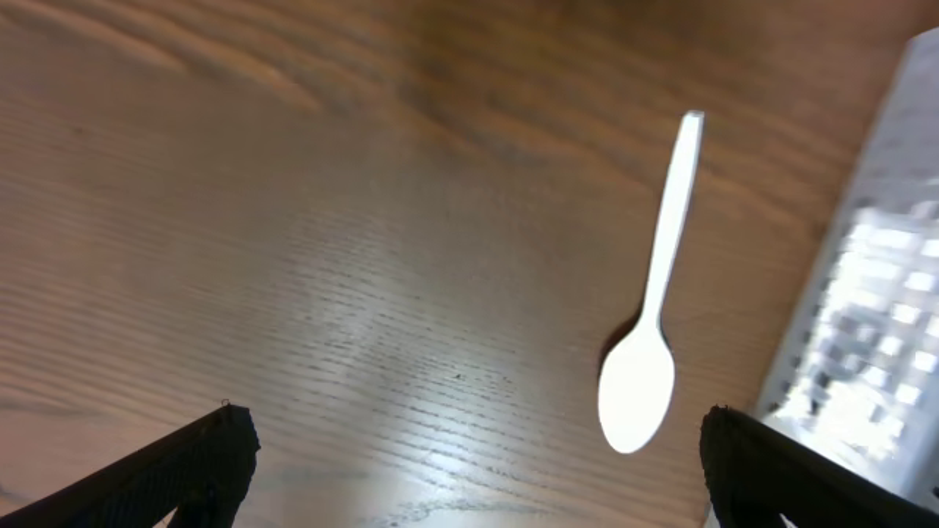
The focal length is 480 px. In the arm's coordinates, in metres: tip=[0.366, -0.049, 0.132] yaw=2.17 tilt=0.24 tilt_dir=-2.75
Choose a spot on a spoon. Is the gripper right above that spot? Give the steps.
Spoon: pixel (637, 374)
Going straight down, the gripper lands at: (455, 271)
Gap right in the image: about 0.092 m
Gap up in the image: about -0.052 m
Image right, in the arm's axes = (cos(yaw), sin(yaw)) = (cos(2.17), sin(2.17)) = (-0.564, 0.826)
Image up, in the arm's axes = (-sin(yaw), cos(yaw)) = (-0.826, -0.564)
Move = gap right * image right + gap up * image up = 0.092 * (-0.564, 0.826) + (-0.052) * (-0.826, -0.564) = (-0.009, 0.105) m
Target = tip + move = (0.366, -0.049) + (-0.009, 0.105) = (0.357, 0.056) m
Length of the move = sqrt((-0.009)^2 + 0.105^2) = 0.105 m
Lined up (within 0.02 m)? 0.105 >= 0.02, so no
